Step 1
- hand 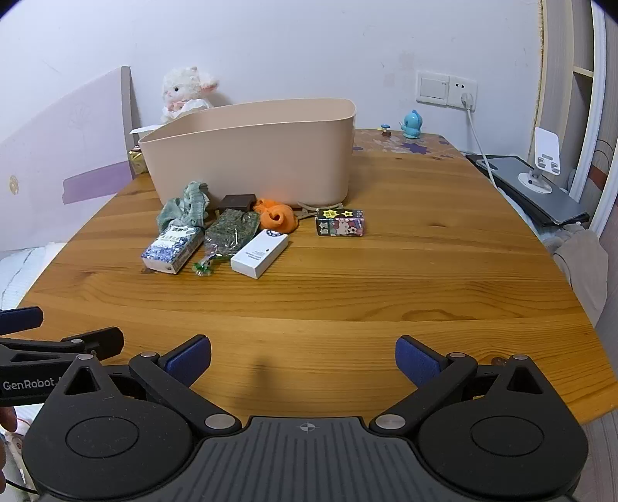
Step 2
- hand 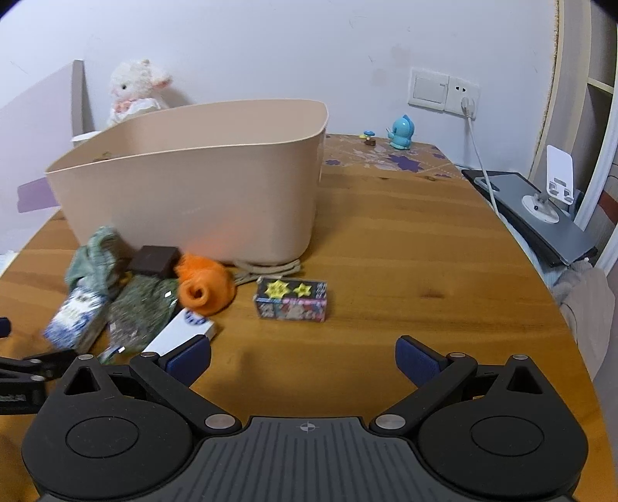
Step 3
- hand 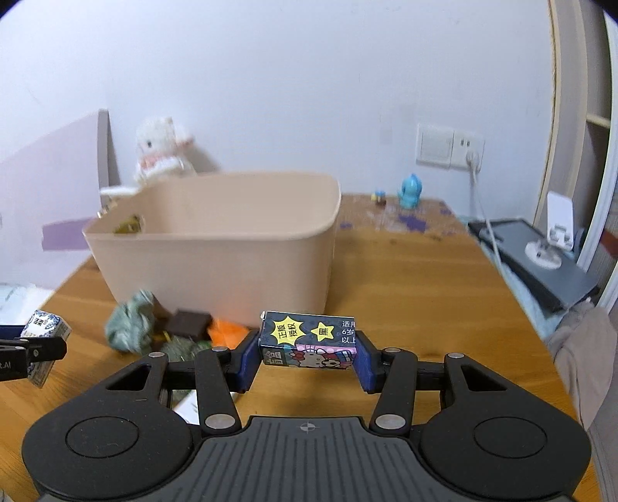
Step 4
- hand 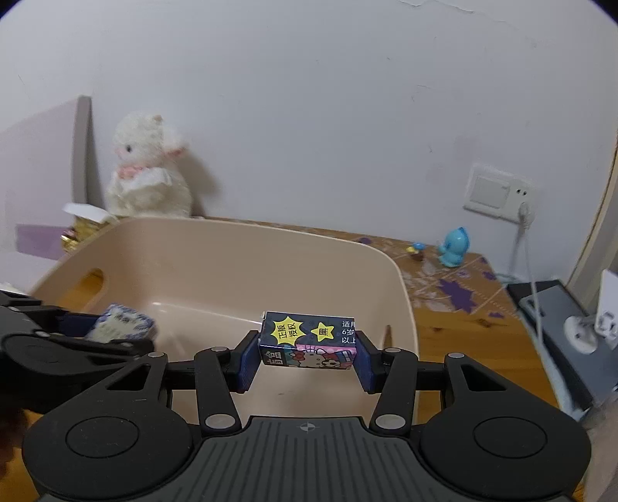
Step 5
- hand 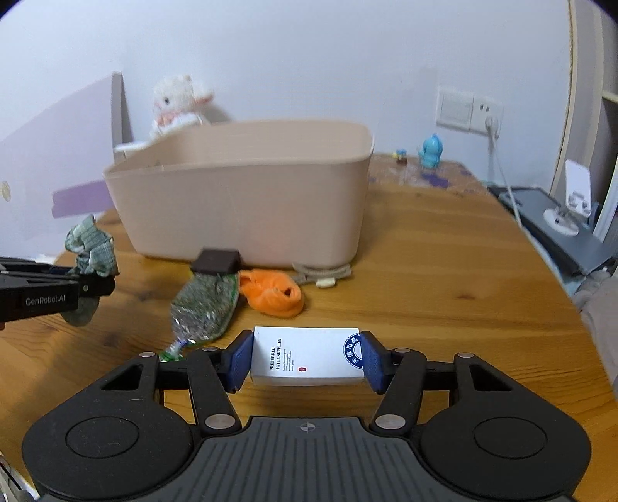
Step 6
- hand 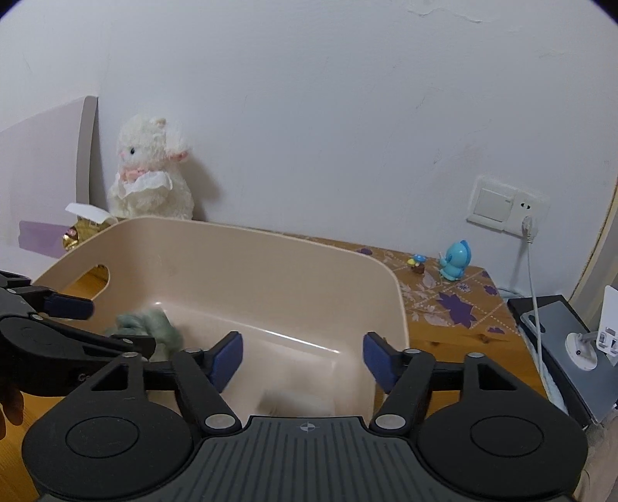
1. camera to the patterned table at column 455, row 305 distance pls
About 40.3 centimetres from the camera.
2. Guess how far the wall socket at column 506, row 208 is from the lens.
About 44.4 centimetres from the camera.
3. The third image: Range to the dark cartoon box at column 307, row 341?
Depth: 13.0 centimetres.
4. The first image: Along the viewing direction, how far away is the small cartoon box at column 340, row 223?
30.6 centimetres or so.
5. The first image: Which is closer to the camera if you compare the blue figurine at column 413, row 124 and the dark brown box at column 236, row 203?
That's the dark brown box.
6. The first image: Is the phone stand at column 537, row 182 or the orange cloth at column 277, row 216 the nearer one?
It's the orange cloth.
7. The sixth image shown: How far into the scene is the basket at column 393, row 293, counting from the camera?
Somewhere near 21.5 centimetres.
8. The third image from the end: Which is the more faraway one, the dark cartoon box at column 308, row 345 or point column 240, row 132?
Point column 240, row 132 is further away.
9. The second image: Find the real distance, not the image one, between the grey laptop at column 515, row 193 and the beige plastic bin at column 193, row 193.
They're about 62.7 centimetres apart.
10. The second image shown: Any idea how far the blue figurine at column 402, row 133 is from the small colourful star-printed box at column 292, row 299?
That's roughly 46.5 centimetres.
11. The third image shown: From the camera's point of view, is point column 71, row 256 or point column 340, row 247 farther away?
Point column 71, row 256 is the farther one.
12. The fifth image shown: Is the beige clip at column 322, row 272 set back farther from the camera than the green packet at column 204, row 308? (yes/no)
yes
